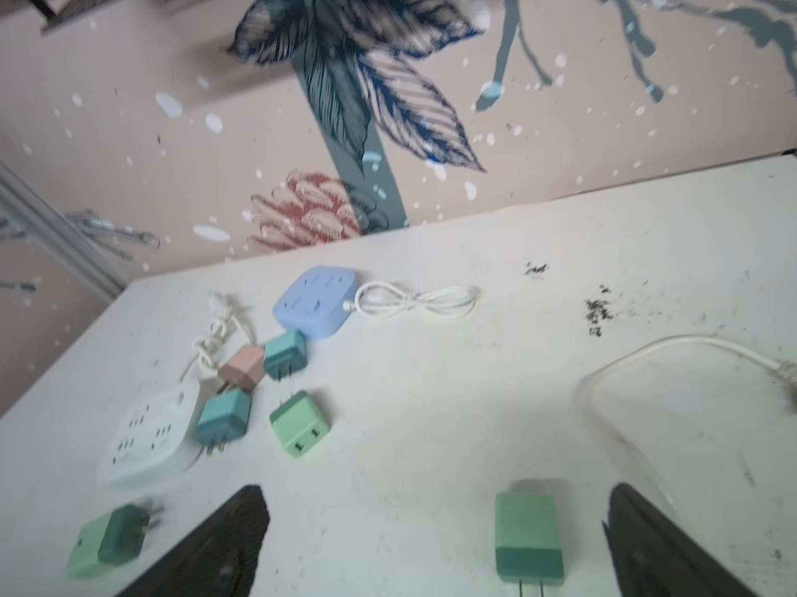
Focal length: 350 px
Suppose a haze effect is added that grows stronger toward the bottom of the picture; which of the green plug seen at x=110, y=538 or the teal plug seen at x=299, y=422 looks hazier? the green plug
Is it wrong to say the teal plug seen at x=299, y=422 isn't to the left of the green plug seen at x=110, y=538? no
